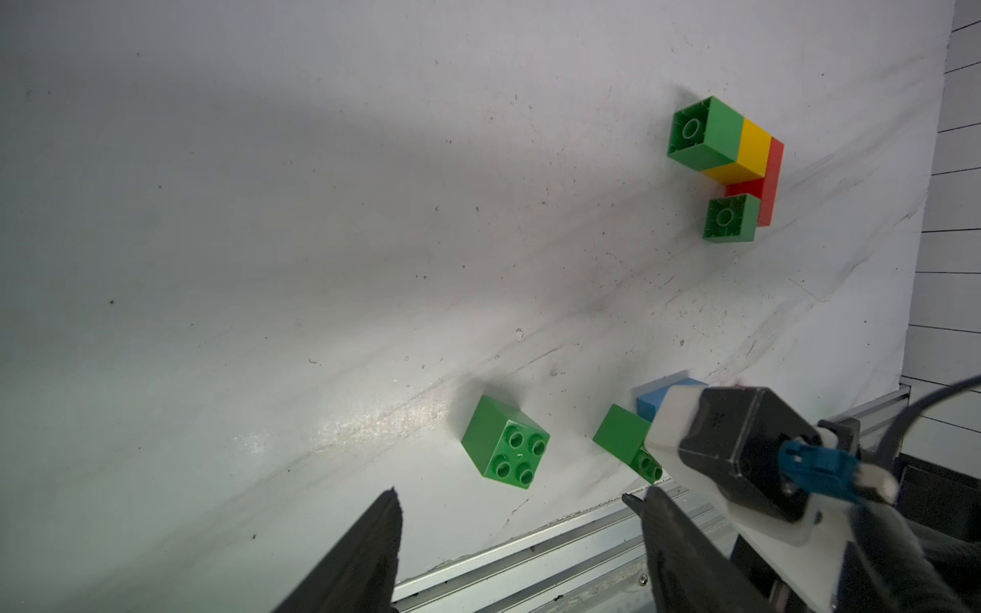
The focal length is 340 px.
What's the vertical misalignment between the gripper heading and the yellow cube located at (747, 169), seen in the wrist cam?
Answer:
5.8 cm up.
what's the forward distance to the yellow cube located at (747, 169) from the fingertips along the approach axis
Answer:
22.1 cm.
How far does the hand need to go straight ahead to be even with the green base cube located at (506, 441)?
Answer:
7.3 cm.
